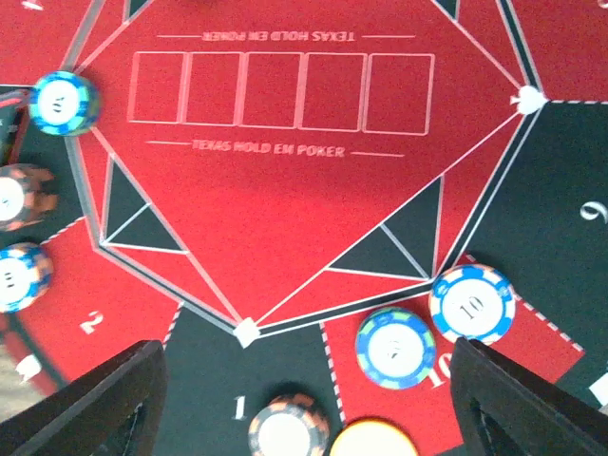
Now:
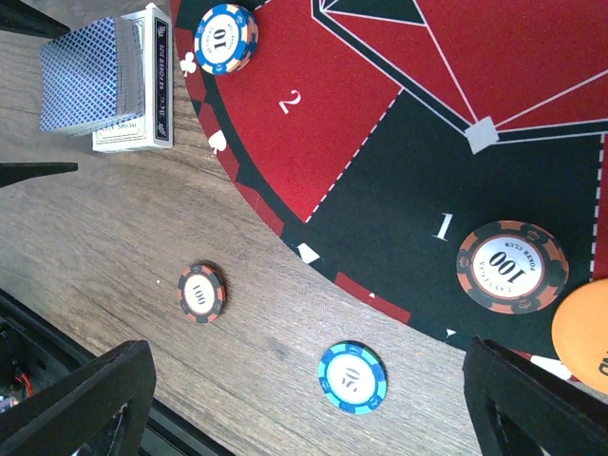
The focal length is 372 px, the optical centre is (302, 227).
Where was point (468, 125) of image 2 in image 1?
[235, 326]
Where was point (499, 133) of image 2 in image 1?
[259, 329]
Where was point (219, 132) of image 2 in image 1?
[30, 357]
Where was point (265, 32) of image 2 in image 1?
[58, 264]
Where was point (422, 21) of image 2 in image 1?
[183, 249]
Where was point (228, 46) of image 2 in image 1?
[18, 287]
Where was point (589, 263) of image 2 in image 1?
[339, 415]
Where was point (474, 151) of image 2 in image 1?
[244, 346]
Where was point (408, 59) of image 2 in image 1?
[179, 279]
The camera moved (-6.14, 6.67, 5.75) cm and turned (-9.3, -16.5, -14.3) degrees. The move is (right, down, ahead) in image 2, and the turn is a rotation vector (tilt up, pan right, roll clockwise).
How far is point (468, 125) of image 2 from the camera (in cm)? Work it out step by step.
Same point in image 1: (235, 326)
Lens distortion: small
With the camera's turn undone = (235, 326) rotated by (9.3, 16.5, 14.3) degrees = (328, 257)
Disparity in x = 328 - 468 = -140 px
Pixels from centre = 328 - 302 = 26 px
Depth = (focal length * move right - pixels from centre * move ahead) / disparity = (372 * (-6.14) - 26 * 5.75) / (-140) = (-2284.08 - 149.5) / (-140) = -2433.58 / (-140) = 17.4 cm
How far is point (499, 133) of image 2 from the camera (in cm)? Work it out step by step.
Same point in image 1: (259, 329)
Lens distortion: small
With the camera's turn undone = (259, 329) rotated by (9.3, 16.5, 14.3) degrees = (350, 266)
Disparity in x = 350 - 499 = -149 px
Pixels from centre = 350 - 302 = 48 px
Depth = (focal length * move right - pixels from centre * move ahead) / disparity = (372 * (-6.14) - 48 * 5.75) / (-149) = (-2284.08 - 276) / (-149) = -2560.08 / (-149) = 17.2 cm
